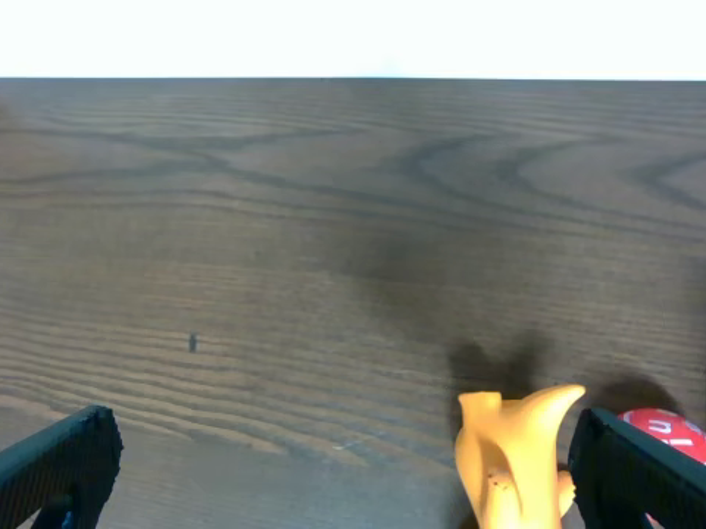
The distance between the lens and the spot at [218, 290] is 0.402m.
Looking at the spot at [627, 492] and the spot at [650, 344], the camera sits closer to the spot at [627, 492].
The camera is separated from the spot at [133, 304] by 0.406m.
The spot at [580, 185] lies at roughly 0.402m from the camera.
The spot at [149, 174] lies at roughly 0.459m from the camera.
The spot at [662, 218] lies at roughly 0.384m from the camera.
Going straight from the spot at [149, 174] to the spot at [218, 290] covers 0.150m.
